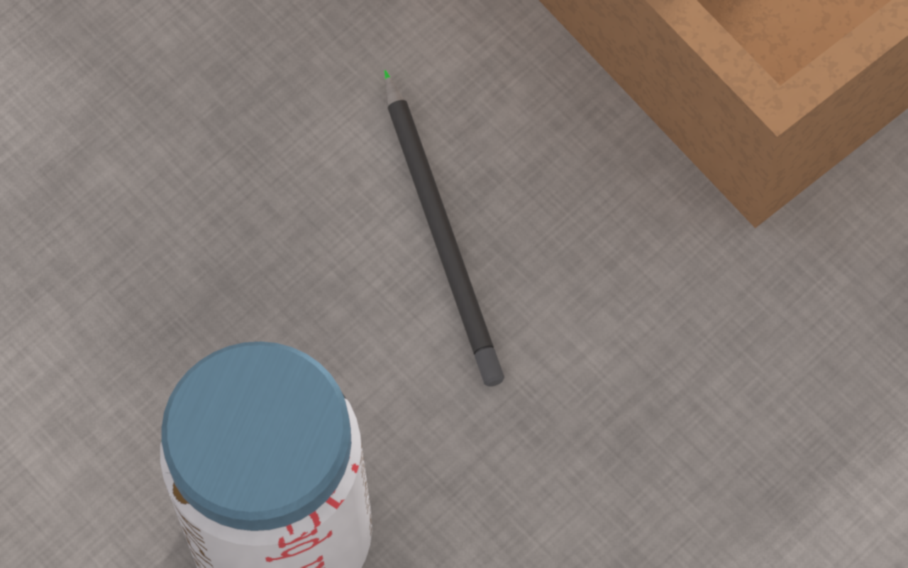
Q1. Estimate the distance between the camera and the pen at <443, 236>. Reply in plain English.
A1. 900 millimetres from the camera.

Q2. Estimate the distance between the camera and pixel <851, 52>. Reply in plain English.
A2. 850 millimetres from the camera.

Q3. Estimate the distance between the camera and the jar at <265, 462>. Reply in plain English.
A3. 762 millimetres from the camera.

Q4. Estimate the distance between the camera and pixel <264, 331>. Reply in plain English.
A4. 895 millimetres from the camera.

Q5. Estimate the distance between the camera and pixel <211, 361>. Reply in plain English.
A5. 775 millimetres from the camera.

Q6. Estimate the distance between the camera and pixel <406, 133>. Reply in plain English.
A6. 915 millimetres from the camera.

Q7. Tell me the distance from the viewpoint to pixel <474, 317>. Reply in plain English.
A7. That's 888 millimetres.

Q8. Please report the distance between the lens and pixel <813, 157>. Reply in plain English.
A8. Approximately 888 millimetres.

